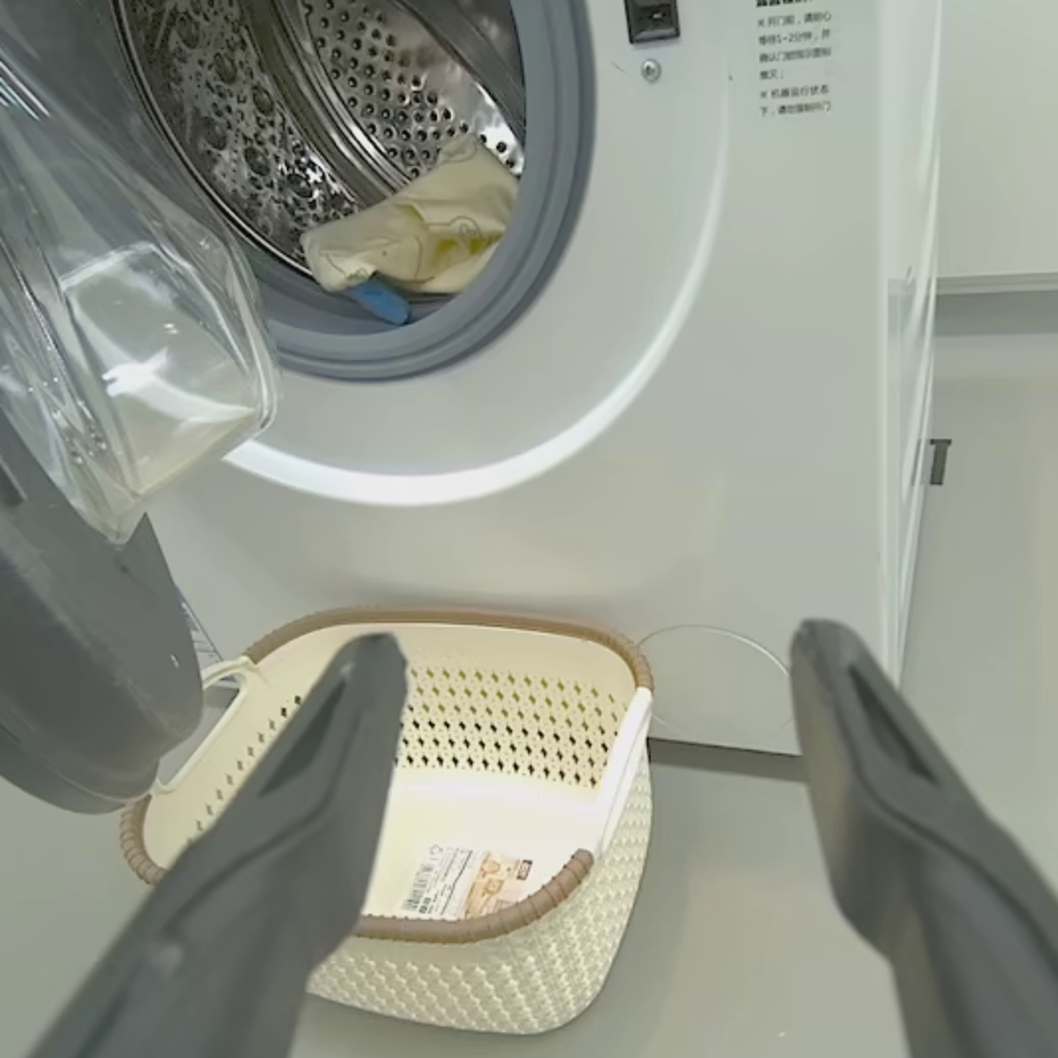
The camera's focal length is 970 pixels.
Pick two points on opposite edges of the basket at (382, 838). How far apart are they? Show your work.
Physical span ≈ 23.1 cm
Opposite edges: (355, 1005), (421, 611)
Span in the image = √((421 − 355)² + (1005 − 611)²) = 399 px
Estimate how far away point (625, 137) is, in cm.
41.9
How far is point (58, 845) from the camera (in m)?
0.696
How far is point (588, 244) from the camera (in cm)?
45.7
